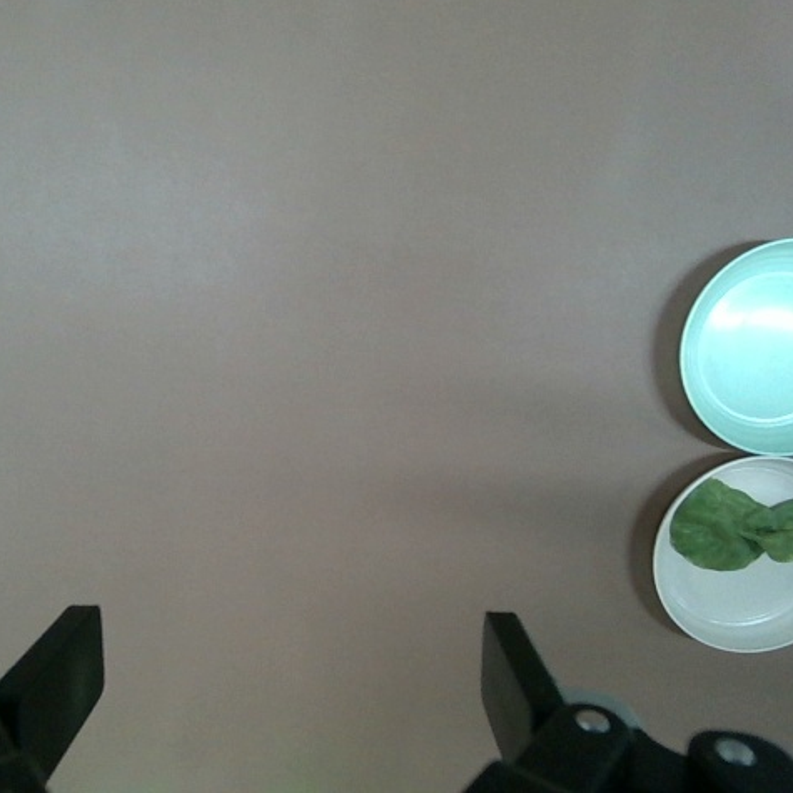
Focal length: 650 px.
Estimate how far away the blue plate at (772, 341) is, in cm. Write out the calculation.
Physical span ≈ 19.3 cm
Edge pixels: (771, 242), (771, 453)
Span in the image = 453 - 242 = 211 px
Depth = focal length × physical span / span in the image = 650 × 19.3 / 211 = 59.5 cm
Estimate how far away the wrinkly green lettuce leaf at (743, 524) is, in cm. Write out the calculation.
Physical span ≈ 7.4 cm
Edge pixels: (735, 570), (748, 496)
Span in the image = √((748 - 735)² + (570 - 496)²) = 75 px
Depth = focal length × physical span / span in the image = 650 × 7.4 / 75 = 64.1 cm
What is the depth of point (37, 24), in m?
0.570
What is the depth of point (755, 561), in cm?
63.2
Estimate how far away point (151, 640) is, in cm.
65.9
